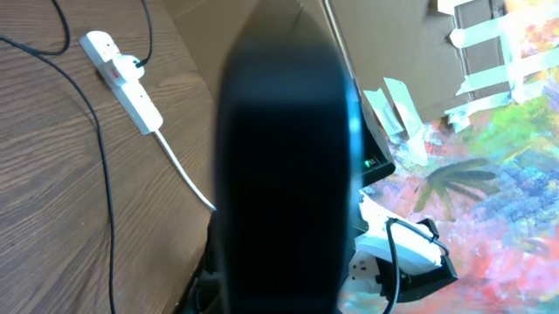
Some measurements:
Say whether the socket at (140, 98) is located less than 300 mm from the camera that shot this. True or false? false
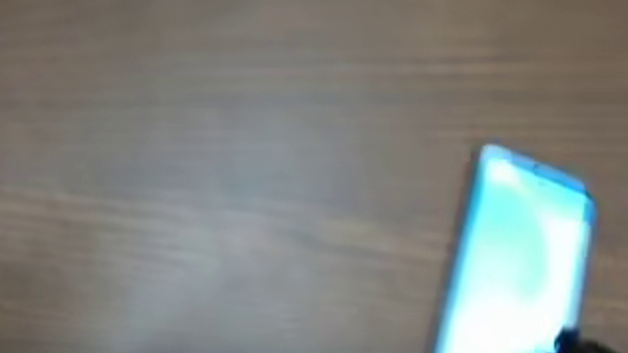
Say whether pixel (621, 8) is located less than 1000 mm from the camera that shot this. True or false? true
